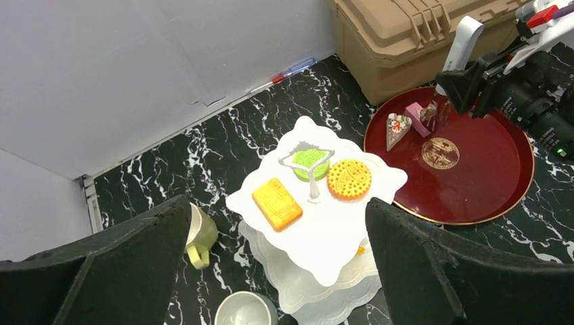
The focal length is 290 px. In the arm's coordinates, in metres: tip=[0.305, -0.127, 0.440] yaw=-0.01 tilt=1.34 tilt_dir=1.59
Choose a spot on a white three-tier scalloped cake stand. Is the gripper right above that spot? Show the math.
White three-tier scalloped cake stand: pixel (323, 277)
Spot straight below the gripper: (302, 253)
Error right in the image ≈ 0.019 m
Error up in the image ≈ -0.024 m
Image right, in the arm's axes = (cos(yaw), sin(yaw)) = (cos(-0.01), sin(-0.01)) = (1.000, -0.010)
Image up, in the arm's axes = (-sin(yaw), cos(yaw)) = (0.010, 1.000)
Move = error right × image right + error up × image up = 0.019 × (1.000, -0.010) + (-0.024) × (0.010, 1.000) = (0.019, -0.024) m
Target = tip + move = (0.305, -0.127) + (0.019, -0.024) = (0.324, -0.151) m
Length of the move = √(0.019² + (-0.024)²) = 0.031 m
Lined up (within 0.02 m)? 0.031 ≥ 0.02, so no
